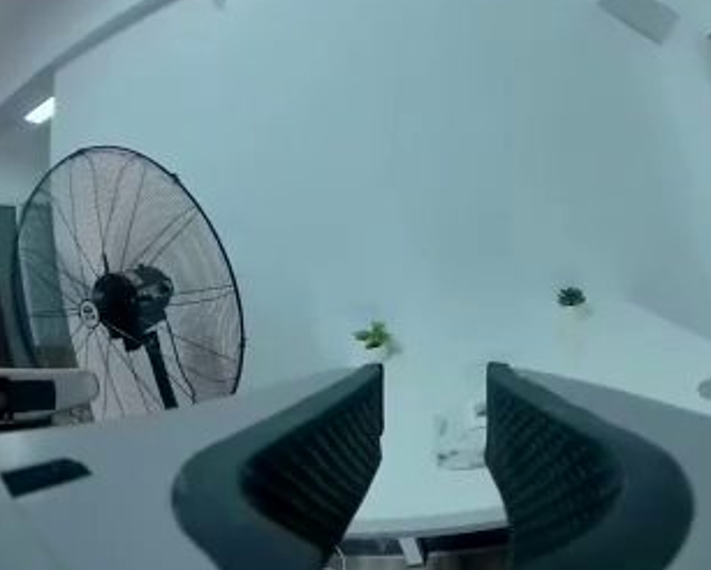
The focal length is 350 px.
Say the depth of pixel (651, 327). No need to be exact. -> roughly 586 millimetres
Say the depth of the pack @ (457, 436). No need to be exact. -> roughly 458 millimetres
Say the depth of pixel (350, 193). No need to be exact. -> roughly 930 millimetres
Say the depth of pixel (360, 77). No need to be exact. -> roughly 868 millimetres
Say the depth of pixel (167, 89). No need to be exact. -> roughly 1071 millimetres
Say the depth of pixel (573, 258). No need to be exact. -> roughly 783 millimetres
Say whether pixel (364, 170) is located less than 2000 millimetres from the camera that shot this. -> yes
Where along the depth axis is pixel (612, 117), counting from the camera? No need to be exact. -> roughly 680 millimetres
